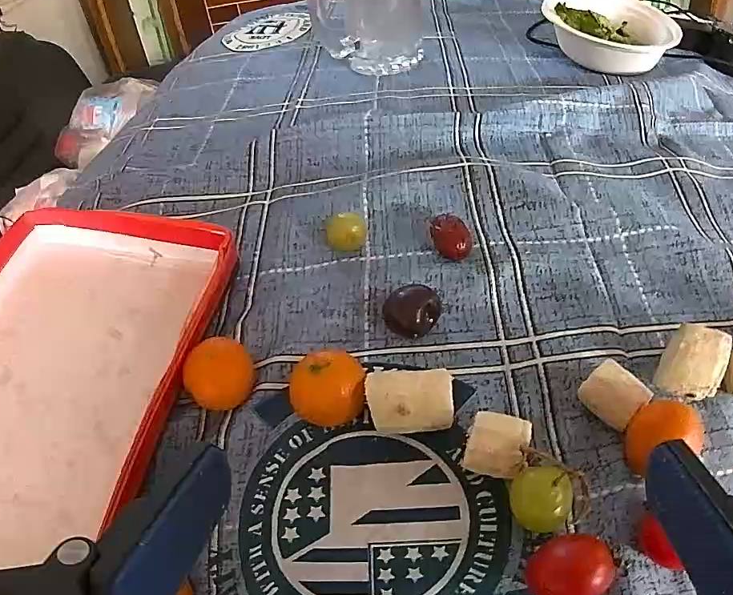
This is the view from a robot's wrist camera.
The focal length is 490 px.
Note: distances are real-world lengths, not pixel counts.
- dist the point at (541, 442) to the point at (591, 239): 14.0 cm
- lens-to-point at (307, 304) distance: 27.2 cm
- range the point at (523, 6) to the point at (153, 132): 48.8 cm
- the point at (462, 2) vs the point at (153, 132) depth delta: 13.3 cm
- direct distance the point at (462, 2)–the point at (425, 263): 48.4 cm
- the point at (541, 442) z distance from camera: 20.4 cm
